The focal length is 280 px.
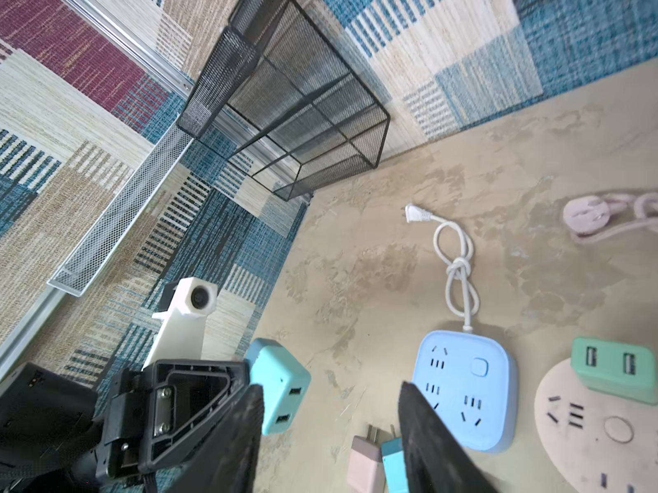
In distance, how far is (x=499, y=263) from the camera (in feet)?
1.12

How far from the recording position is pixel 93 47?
60.3 centimetres

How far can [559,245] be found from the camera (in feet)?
0.99

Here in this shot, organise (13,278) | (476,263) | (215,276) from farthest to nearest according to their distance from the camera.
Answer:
(215,276), (13,278), (476,263)

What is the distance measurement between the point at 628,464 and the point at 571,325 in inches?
4.18

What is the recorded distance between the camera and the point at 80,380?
559mm

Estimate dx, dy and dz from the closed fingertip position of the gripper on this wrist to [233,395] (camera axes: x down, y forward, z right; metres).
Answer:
(0.044, 0.093, -0.064)

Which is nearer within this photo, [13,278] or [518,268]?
[518,268]

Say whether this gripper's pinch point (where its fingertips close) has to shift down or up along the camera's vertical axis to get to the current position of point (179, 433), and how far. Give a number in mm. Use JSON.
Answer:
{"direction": "down", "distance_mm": 68}

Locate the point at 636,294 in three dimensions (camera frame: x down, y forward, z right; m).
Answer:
(0.039, 0.241, 0.270)

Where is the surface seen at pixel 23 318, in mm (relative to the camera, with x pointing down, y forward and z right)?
(120, 501, -546)

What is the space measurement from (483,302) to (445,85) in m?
0.35

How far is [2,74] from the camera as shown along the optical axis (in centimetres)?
51.6

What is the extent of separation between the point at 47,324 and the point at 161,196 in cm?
31.3

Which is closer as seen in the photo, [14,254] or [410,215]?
[410,215]

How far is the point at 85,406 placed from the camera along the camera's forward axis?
230 mm

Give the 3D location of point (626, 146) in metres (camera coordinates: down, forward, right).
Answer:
(-0.104, 0.301, 0.328)

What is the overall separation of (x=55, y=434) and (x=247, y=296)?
569mm

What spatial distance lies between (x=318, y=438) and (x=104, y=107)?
75.6 cm

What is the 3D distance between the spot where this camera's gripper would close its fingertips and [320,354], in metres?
0.42

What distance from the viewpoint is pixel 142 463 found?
184 mm

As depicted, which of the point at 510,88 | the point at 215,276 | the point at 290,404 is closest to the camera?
the point at 290,404

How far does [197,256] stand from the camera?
0.71m

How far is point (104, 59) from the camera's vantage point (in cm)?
61.4

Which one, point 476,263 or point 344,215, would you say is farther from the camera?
point 344,215

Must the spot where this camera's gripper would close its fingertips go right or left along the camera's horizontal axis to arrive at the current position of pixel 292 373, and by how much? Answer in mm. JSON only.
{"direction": "left", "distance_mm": 23}

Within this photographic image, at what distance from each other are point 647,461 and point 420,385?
167 mm
